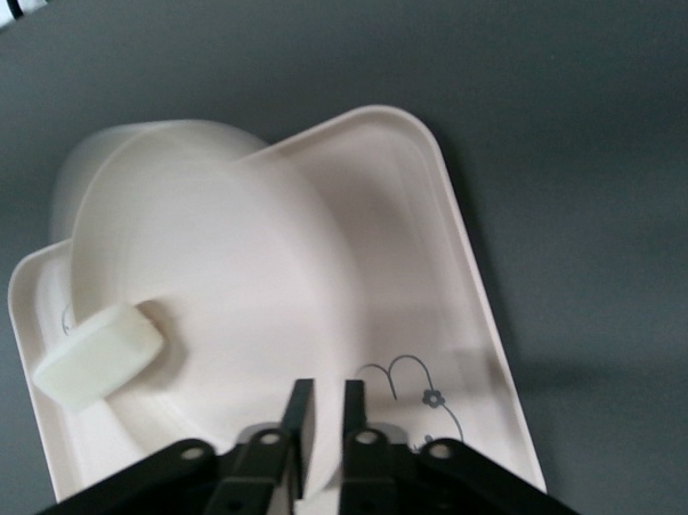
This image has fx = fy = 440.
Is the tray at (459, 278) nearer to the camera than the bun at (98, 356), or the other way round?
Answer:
tray
